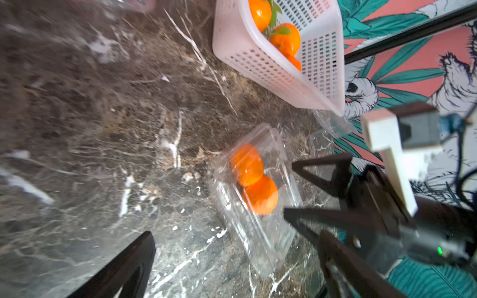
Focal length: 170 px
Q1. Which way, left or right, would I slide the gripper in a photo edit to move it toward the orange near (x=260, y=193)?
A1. right

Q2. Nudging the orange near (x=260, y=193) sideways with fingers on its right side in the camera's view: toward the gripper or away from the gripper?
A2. toward the gripper

